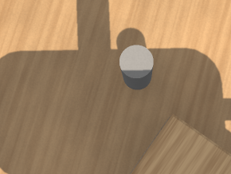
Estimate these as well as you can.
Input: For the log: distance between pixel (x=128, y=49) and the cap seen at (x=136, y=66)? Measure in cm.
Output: 0.8 centimetres.
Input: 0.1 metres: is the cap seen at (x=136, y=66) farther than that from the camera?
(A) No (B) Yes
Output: (B) Yes
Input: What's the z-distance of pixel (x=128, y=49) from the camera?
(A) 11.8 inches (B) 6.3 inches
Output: (B) 6.3 inches
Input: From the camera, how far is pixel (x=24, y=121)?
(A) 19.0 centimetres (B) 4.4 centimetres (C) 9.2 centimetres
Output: (A) 19.0 centimetres
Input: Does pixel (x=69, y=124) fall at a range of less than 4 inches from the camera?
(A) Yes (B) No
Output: (B) No
